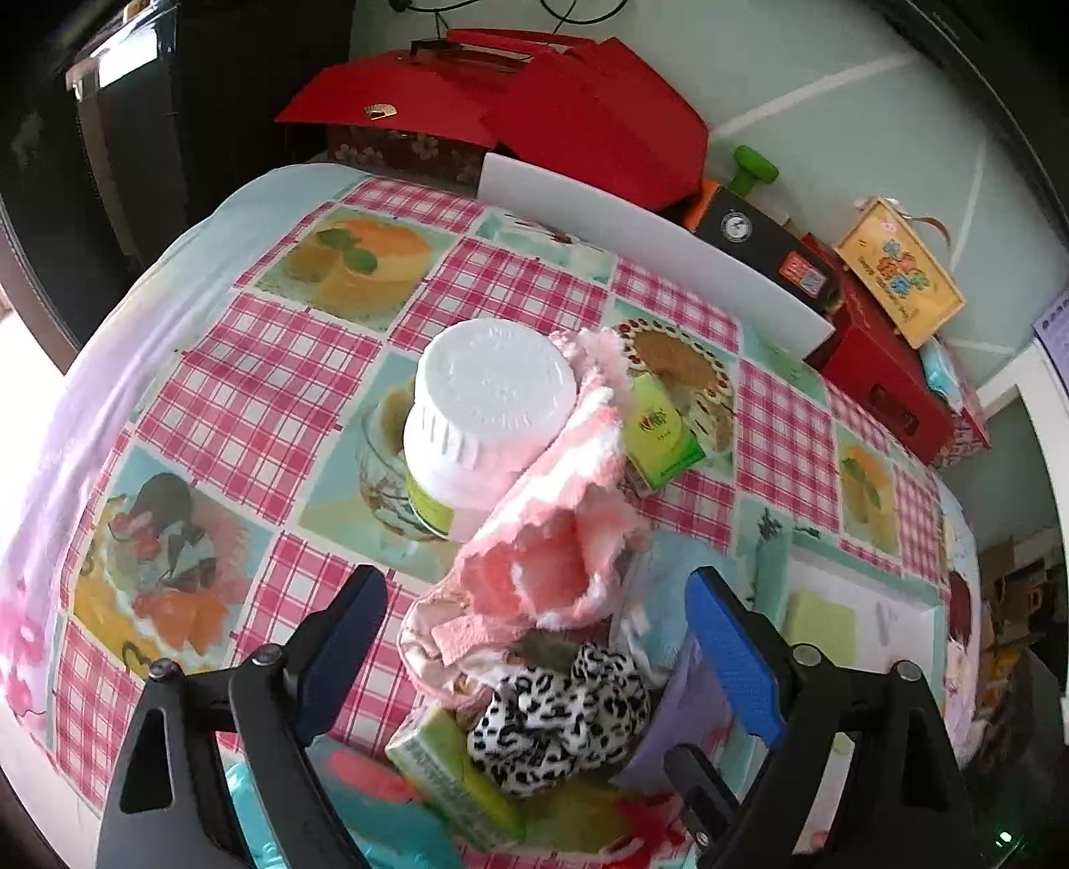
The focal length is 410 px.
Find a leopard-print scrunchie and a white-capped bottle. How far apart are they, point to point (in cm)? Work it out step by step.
Leopard-print scrunchie: pixel (562, 709), depth ≈ 12.4 cm
White-capped bottle: pixel (488, 415), depth ≈ 11.3 cm
Gap in the image plane ≈ 10.2 cm
Depth gap = 12.4 - 11.3 = 1.1 cm
Straight-line distance = √(gap in the image plane² + depth gap²) = √(10.2² + 1.1²) = 10.3 cm
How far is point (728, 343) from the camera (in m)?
0.305
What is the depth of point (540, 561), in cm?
11.4
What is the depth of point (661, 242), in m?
0.334
